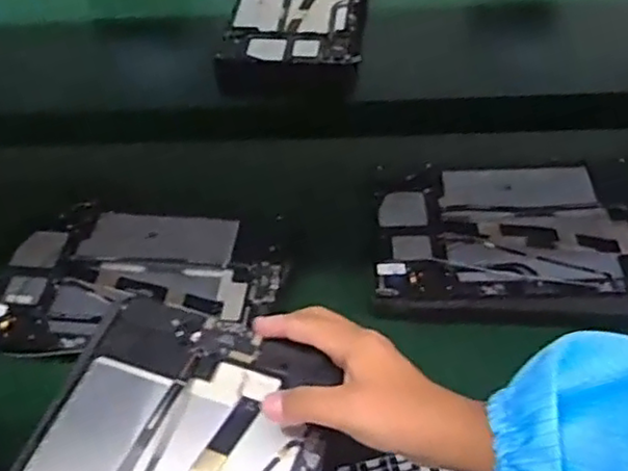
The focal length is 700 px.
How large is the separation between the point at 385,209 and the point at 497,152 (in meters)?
0.172

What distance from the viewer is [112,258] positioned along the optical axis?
604 millimetres

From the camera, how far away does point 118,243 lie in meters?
0.615

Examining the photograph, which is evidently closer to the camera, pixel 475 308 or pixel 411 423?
pixel 411 423

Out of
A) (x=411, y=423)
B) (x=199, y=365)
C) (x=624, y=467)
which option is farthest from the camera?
(x=199, y=365)

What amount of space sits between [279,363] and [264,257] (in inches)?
7.91

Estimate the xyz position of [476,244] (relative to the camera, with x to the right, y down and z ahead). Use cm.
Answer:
(13.8, 0.8, 59.8)

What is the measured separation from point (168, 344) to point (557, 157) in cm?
44.2

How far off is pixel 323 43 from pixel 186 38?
26.05 inches

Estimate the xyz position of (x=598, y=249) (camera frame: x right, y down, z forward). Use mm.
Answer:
(237, 11, 590)

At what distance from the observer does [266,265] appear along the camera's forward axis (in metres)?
0.588

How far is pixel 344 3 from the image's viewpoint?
0.856 m

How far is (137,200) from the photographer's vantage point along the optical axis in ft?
2.125

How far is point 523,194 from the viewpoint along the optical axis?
639 mm

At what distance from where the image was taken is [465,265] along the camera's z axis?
579 millimetres

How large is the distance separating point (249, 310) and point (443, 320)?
0.156 metres

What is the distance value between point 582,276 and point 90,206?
431 millimetres

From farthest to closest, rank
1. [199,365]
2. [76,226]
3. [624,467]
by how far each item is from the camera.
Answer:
[76,226], [199,365], [624,467]

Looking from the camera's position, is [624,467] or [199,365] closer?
[624,467]

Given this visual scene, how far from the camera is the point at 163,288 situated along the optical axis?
57.9cm

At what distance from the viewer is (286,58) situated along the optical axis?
787 millimetres

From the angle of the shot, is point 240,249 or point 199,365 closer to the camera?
point 199,365

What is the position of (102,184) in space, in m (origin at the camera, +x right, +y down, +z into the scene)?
(-0.197, -0.047, 0.650)
